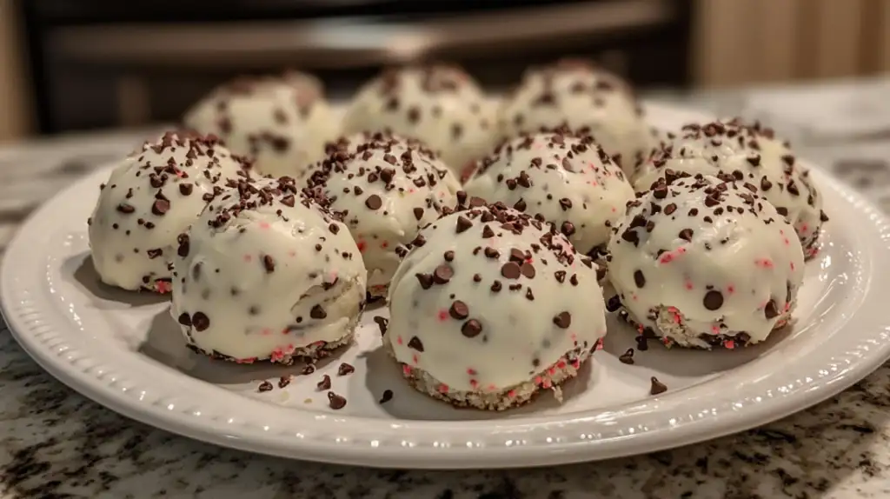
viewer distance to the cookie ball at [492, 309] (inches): 12.2
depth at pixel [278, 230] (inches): 13.1
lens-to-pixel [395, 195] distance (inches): 14.5
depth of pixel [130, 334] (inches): 13.8
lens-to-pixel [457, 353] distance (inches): 12.2
